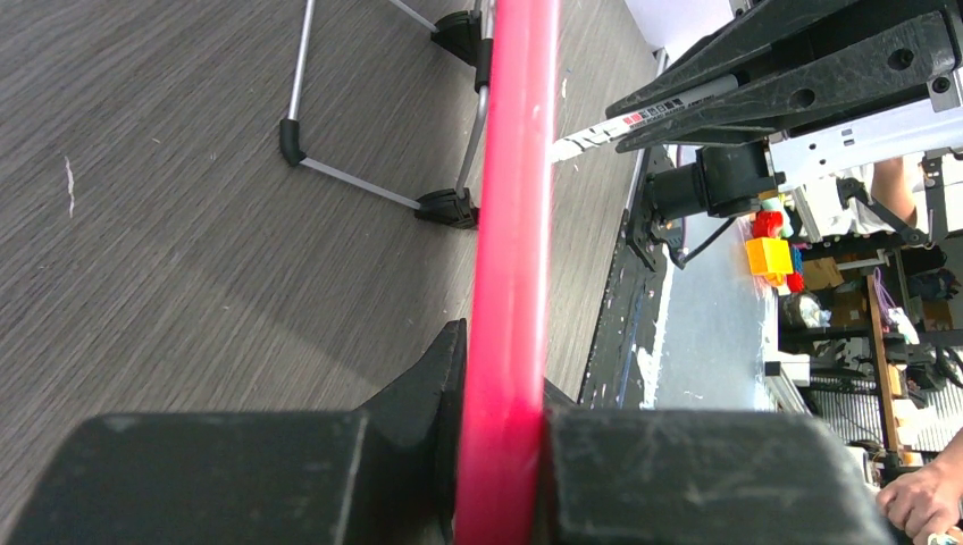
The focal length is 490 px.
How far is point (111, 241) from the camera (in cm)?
21.0
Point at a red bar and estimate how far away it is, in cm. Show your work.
Pixel: (510, 311)
Endpoints: (476, 269), (548, 275)
Size in pixels = sqrt((548 - 476)**2 + (275 - 269)**2) = 72 px
Actual size ~ 1.0 cm
Depth = focal length * actual size / size in pixels = 490 * 1.0 / 72 = 6.8 cm
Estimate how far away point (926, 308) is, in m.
3.18
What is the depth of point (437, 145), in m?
0.37
